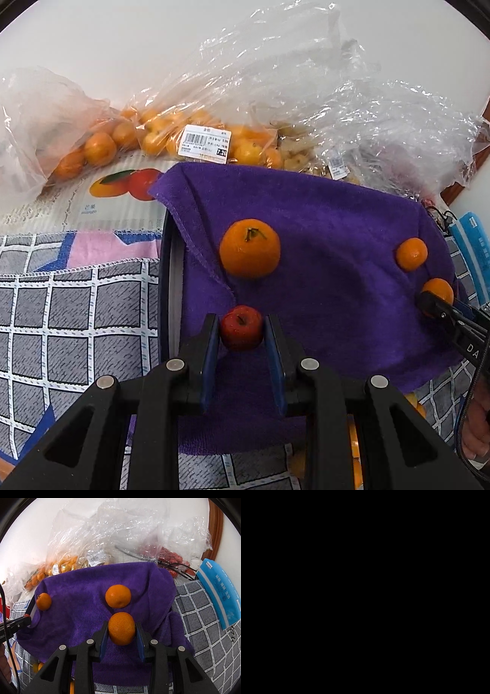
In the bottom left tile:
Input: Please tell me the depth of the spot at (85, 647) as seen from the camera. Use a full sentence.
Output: The range from the camera to the spot at (85, 647) is 2.6 inches.
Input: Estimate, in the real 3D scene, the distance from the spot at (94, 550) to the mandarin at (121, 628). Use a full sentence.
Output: The straight-line distance between the spot at (94, 550) and the mandarin at (121, 628) is 7.6 inches.
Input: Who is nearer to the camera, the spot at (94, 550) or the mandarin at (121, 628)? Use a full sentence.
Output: Comparing the spot at (94, 550) and the mandarin at (121, 628), the smaller distance from the camera belongs to the mandarin at (121, 628).
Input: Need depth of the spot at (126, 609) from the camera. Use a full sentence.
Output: Looking through the camera, the spot at (126, 609) is about 6.0 inches away.
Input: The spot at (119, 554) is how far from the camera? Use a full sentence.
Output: From the viewpoint of this photo, the spot at (119, 554) is 7.9 inches away.
